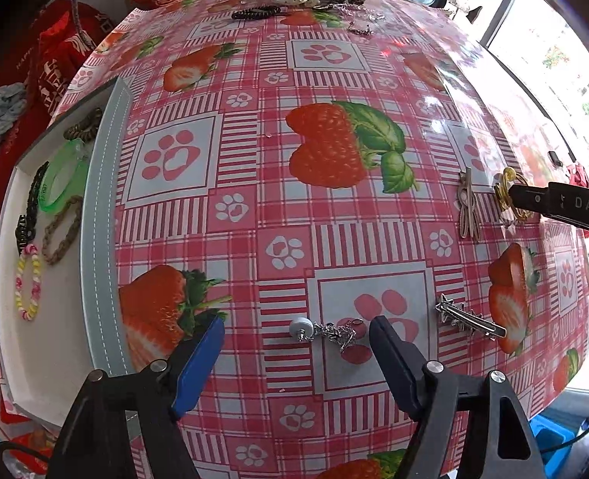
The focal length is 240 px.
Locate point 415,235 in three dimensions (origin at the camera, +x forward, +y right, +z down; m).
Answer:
(0.132, 0.074, -0.004)

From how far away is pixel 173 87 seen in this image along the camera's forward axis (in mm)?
171

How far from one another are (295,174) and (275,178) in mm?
12

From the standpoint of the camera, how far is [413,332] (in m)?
0.117

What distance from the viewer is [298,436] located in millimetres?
101

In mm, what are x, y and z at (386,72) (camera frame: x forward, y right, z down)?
(177, 89, -165)

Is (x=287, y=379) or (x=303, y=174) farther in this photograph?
(x=303, y=174)

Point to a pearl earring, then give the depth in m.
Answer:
[324, 331], 0.117 m

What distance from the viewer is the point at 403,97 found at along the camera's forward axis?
0.545ft

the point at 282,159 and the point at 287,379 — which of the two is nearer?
the point at 287,379

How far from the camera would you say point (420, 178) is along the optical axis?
14.2 centimetres

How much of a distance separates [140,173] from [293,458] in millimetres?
217

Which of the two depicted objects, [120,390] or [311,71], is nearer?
[120,390]

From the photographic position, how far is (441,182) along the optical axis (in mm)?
142

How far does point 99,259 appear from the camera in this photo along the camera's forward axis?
0.352ft

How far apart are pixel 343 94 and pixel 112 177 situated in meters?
0.190

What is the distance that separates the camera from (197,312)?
119 millimetres

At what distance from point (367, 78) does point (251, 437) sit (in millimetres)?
284
